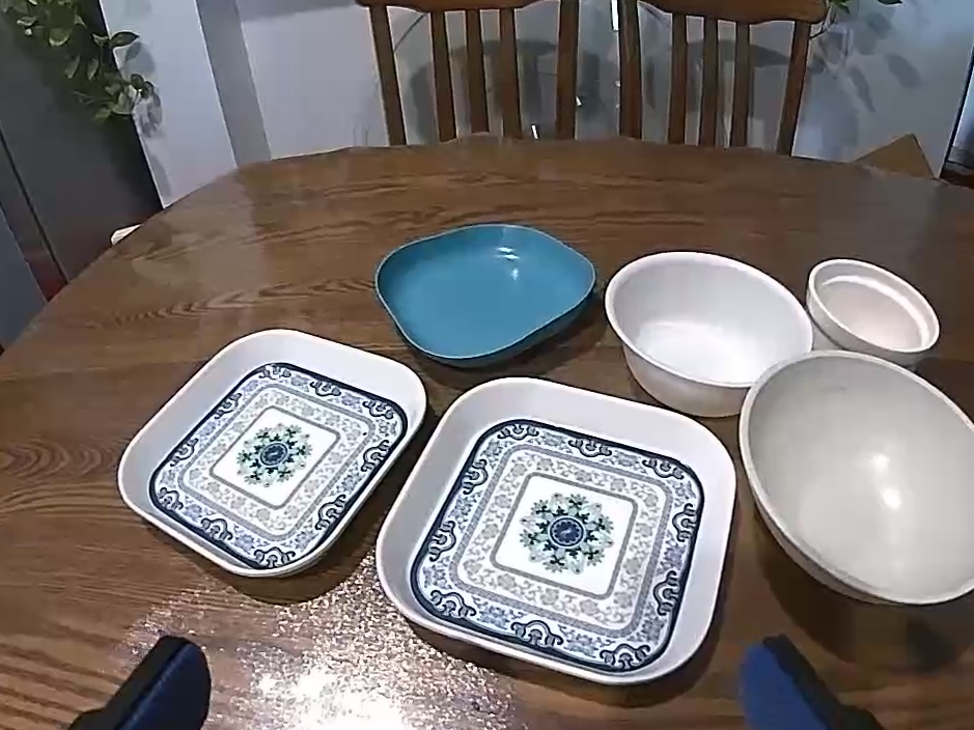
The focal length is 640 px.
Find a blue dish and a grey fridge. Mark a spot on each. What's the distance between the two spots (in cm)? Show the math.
Blue dish: pixel (471, 296), depth ≈ 41.3 cm
Grey fridge: pixel (10, 150), depth ≈ 81.9 cm
Difference in the image plane ≈ 97.2 cm
Depth difference = 81.9 − 41.3 = 40.6 cm
Straight-line distance = √(difference in the image plane² + depth difference²) = √(97.2² + 40.6²) = 105.3 cm
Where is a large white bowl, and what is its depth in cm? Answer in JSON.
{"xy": [874, 482], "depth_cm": 28.9}
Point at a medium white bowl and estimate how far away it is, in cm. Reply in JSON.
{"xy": [701, 324], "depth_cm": 37.2}
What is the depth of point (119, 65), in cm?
101.7
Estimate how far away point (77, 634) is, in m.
0.27
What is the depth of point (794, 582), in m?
0.27
